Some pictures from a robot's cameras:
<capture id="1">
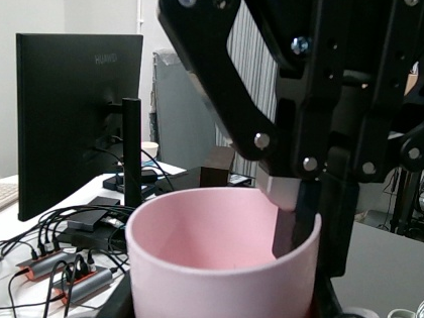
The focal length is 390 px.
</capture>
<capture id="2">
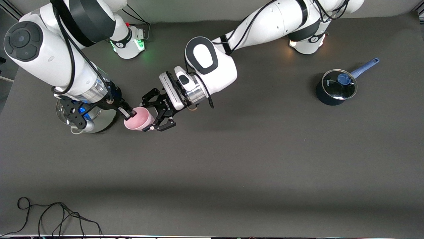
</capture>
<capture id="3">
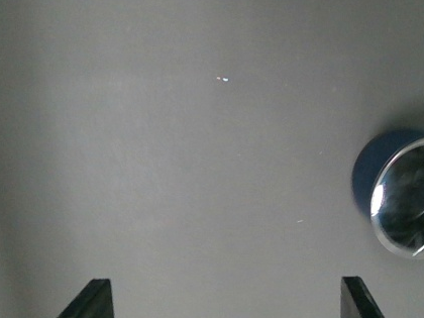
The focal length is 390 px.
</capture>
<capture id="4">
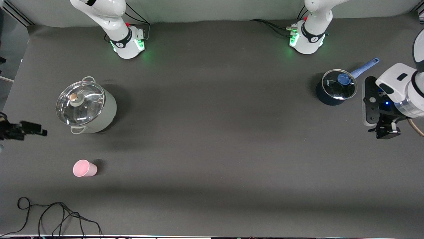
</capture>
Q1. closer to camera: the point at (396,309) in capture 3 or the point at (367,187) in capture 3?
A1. It looks like the point at (367,187) in capture 3 is nearer.

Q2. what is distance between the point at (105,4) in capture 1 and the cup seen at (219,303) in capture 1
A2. ~243.8 cm

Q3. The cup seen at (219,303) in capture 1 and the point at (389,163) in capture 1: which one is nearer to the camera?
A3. That's the cup seen at (219,303) in capture 1.

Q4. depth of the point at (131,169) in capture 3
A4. Its depth is about 55.0 cm.

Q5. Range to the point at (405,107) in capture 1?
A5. Around 15.4 cm.

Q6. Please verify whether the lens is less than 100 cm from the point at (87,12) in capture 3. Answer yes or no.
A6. yes

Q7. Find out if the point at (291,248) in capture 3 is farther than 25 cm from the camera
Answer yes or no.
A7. yes

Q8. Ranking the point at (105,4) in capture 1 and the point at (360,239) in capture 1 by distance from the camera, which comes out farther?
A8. The point at (105,4) in capture 1 sits farther back.

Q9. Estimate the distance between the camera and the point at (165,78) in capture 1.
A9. Its depth is about 222.4 cm.

